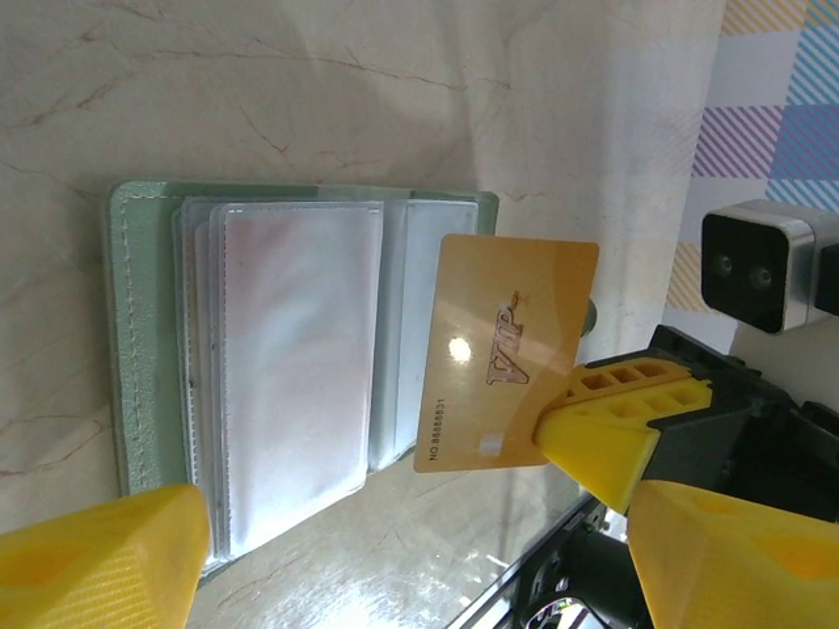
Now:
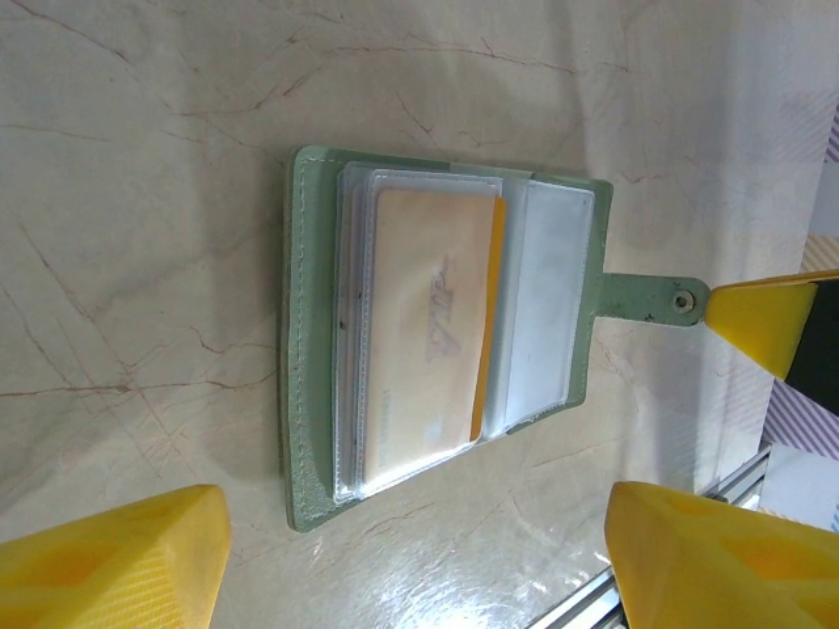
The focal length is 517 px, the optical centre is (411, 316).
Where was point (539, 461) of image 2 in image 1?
[423, 491]
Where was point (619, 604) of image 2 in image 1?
[511, 610]
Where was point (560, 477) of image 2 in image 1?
[446, 502]
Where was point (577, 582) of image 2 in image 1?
[467, 601]
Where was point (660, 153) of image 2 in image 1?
[543, 171]
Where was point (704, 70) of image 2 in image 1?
[585, 88]
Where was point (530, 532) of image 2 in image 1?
[416, 563]
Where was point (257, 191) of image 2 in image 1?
[45, 228]
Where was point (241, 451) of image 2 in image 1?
hidden
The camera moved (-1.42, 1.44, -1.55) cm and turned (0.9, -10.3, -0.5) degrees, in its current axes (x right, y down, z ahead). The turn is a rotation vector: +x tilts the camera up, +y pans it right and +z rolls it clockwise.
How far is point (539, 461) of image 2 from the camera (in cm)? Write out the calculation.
In image 1: (423, 491)
Lens distortion: small
With the camera's turn undone = (423, 491) rotated by (-0.9, 10.3, 0.5) degrees = (516, 504)
Parallax in y = 504 - 461 = 43 px
Pixels from centre = 504 - 316 = 188 px
Depth = (focal length * move down - pixels from centre * move ahead) / parallax = (517 * 1.44 - 188 * (-1.55)) / 43 = (744.48 - (-291.4)) / 43 = 1035.88 / 43 = 24.1 cm
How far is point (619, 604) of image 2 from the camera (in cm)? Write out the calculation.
In image 1: (511, 610)
Lens distortion: small
With the camera's turn undone = (511, 610) rotated by (-0.9, 10.3, 0.5) degrees = (611, 638)
Parallax in y = 638 - 604 = 34 px
Pixels from centre = 638 - 316 = 322 px
Depth = (focal length * move down - pixels from centre * move ahead) / parallax = (517 * 1.44 - 322 * (-1.55)) / 34 = (744.48 - (-499.1)) / 34 = 1243.58 / 34 = 36.6 cm
